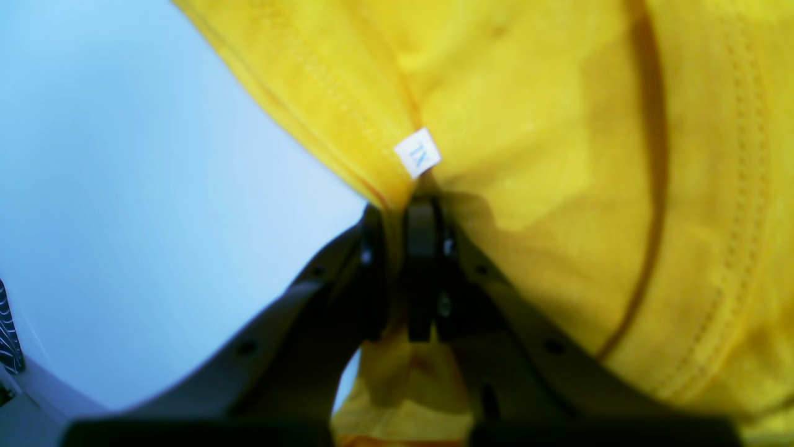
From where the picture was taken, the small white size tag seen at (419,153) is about 11.1 cm away.
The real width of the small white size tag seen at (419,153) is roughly 1.2 cm.
